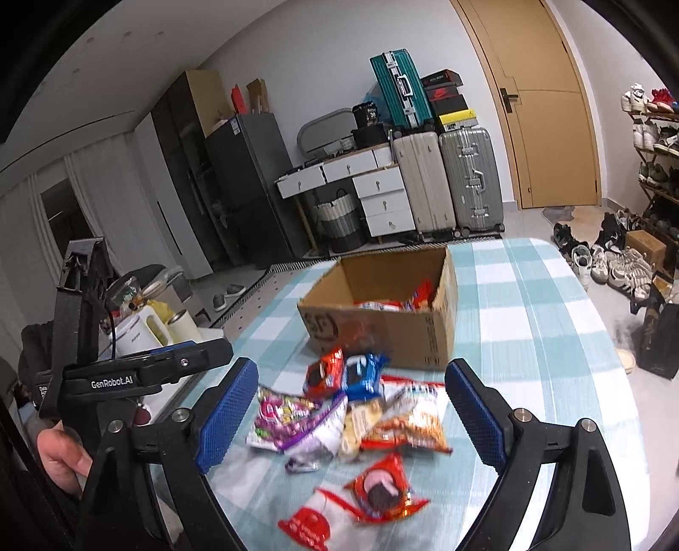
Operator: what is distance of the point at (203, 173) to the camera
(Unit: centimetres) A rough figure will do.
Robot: Looking through the camera, the point at (203, 173) is about 212 centimetres away.
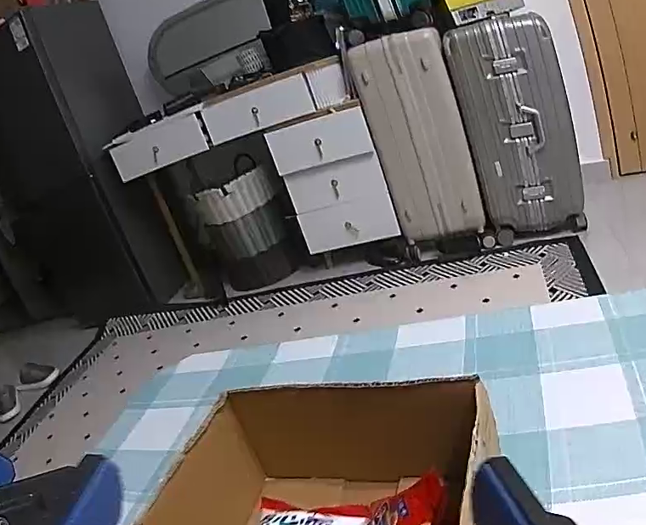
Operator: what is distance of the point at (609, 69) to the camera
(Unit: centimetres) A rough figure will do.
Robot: Looking through the camera, the point at (609, 69) is about 177 centimetres away.
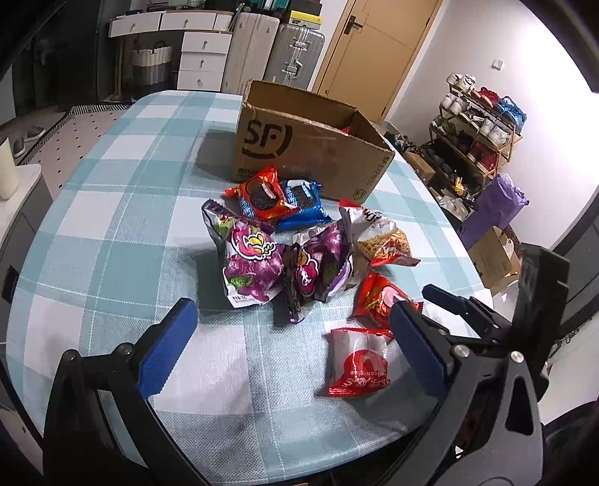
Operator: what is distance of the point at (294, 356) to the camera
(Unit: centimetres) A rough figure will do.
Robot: Looking through the camera, the point at (294, 356) is about 17 centimetres away.
